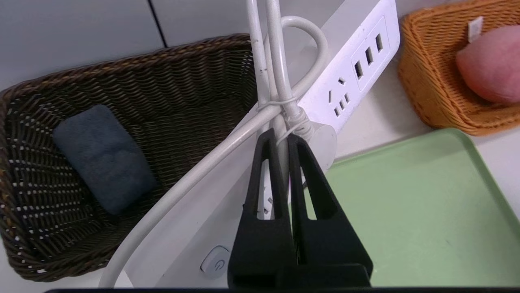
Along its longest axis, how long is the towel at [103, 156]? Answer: 4.5 in
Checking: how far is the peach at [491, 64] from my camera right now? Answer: 15.9 in
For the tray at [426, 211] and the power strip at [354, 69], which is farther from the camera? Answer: The tray
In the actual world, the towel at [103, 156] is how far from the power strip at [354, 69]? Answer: 10.7 in
